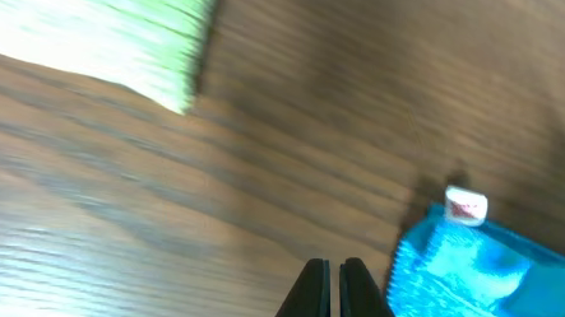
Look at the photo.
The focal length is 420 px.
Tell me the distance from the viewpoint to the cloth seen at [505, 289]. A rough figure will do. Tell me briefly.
180 millimetres from the camera.
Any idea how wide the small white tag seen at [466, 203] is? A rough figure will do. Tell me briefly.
Somewhere near 21 millimetres.
